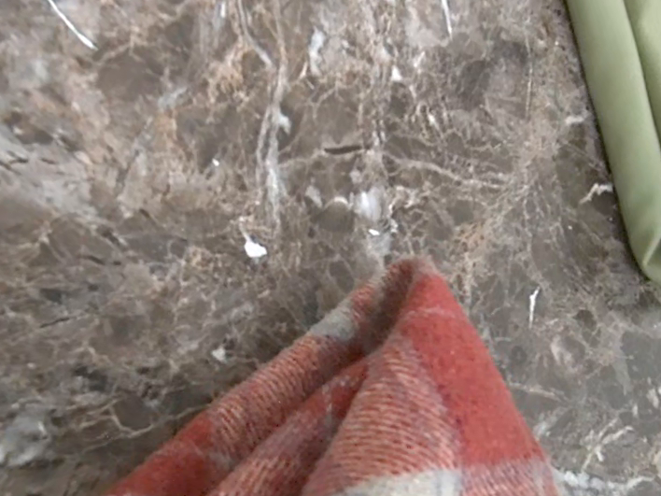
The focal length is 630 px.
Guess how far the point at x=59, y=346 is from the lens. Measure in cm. 13.3 cm.
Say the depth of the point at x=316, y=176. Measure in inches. 7.9 in.
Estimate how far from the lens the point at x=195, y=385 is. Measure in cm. 15.4 cm.
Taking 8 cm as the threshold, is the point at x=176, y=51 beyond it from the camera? Yes.
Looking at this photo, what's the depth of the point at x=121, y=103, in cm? 16.1 cm.
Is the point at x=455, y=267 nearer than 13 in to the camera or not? Yes.
